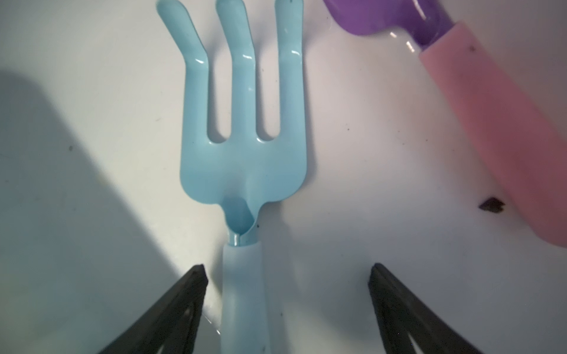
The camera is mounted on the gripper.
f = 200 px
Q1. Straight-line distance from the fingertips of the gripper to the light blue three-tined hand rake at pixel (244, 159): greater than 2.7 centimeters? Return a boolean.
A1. true

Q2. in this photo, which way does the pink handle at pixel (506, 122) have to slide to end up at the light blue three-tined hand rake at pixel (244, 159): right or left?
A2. left

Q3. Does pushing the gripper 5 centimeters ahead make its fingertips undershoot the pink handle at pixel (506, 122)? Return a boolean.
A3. false

